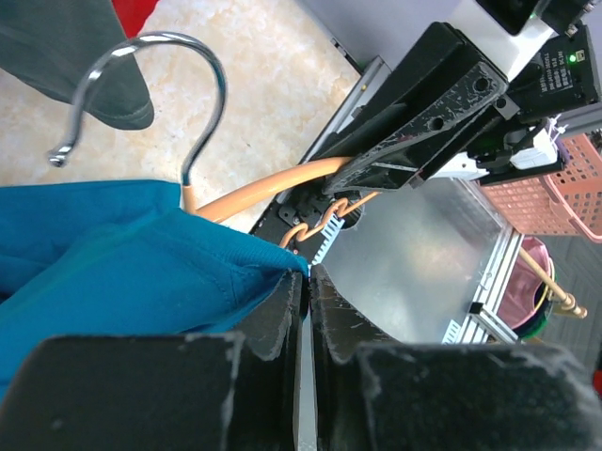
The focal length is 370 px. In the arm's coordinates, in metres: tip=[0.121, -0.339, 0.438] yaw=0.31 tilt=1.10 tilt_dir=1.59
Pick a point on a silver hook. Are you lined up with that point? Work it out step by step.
Silver hook: at (82, 98)
Where the gripper would land if lowered vertically: (166, 282)
Offset right in the image ≈ -0.099 m
Offset up in the image ≈ 0.126 m
Image right, in the arm's axes = (cos(yaw), sin(yaw)) = (cos(0.31), sin(0.31)) = (0.952, 0.305)
Image up, in the arm's axes = (-sin(yaw), cos(yaw)) = (-0.305, 0.952)
Move = offset right × image right + offset up × image up = -0.099 × (0.952, 0.305) + 0.126 × (-0.305, 0.952) = (-0.133, 0.090) m
Goal = tip + move = (0.121, -0.339) + (-0.133, 0.090) = (-0.012, -0.249) m
Length of the move = √((-0.133)² + 0.090²) = 0.161 m
Lined up (within 0.02 m)? 0.161 ≥ 0.02, so no
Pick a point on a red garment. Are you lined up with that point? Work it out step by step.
Red garment: at (136, 13)
Where the gripper would land if lowered vertically: (166, 282)
Offset right in the image ≈ -0.069 m
Offset up in the image ≈ 0.237 m
Image right, in the arm's axes = (cos(yaw), sin(yaw)) = (cos(0.31), sin(0.31)) = (0.952, 0.305)
Image up, in the arm's axes = (-sin(yaw), cos(yaw)) = (-0.305, 0.952)
Move = offset right × image right + offset up × image up = -0.069 × (0.952, 0.305) + 0.237 × (-0.305, 0.952) = (-0.138, 0.205) m
Goal = tip + move = (0.121, -0.339) + (-0.138, 0.205) = (-0.017, -0.134) m
Length of the move = √((-0.138)² + 0.205²) = 0.247 m
Lined up (within 0.02 m)? 0.247 ≥ 0.02, so no
